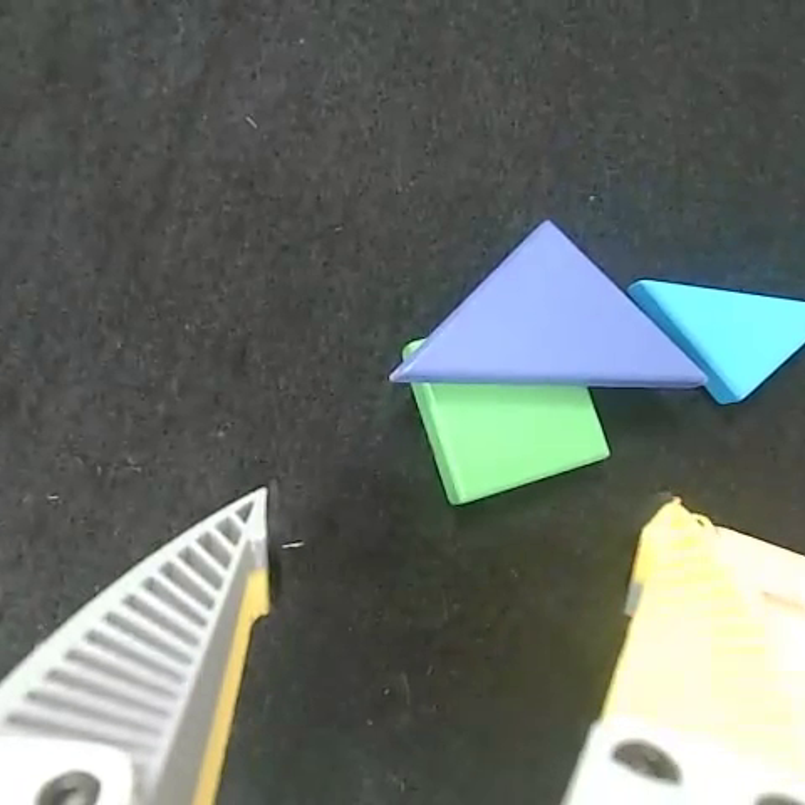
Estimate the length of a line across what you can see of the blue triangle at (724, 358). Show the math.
True size ~ 2.4 cm
Opposite edges: (719, 401), (734, 293)
Size in pixels = sqrt((734 - 719)**2 + (401 - 293)**2) = 109 px
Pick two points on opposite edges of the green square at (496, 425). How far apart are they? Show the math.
True size ~ 3.5 cm
Opposite edges: (432, 446), (590, 395)
Size in pixels = sqrt((590 - 432)**2 + (446 - 395)**2) = 166 px
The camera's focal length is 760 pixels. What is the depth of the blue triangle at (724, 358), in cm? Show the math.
Distance = focal length * true size / size in pixels = 760 * 2.4 / 109 = 16.7 cm
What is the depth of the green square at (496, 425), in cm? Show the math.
Distance = focal length * true size / size in pixels = 760 * 3.5 / 166 = 16.0 cm
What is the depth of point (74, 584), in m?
0.153
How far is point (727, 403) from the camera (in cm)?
16.9
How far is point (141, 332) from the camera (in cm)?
16.2
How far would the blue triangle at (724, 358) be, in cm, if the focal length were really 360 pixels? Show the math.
Distance = focal length * true size / size in pixels = 360 * 2.4 / 109 = 7.9 cm
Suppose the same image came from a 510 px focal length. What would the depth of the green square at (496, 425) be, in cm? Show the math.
Distance = focal length * true size / size in pixels = 510 * 3.5 / 166 = 10.8 cm
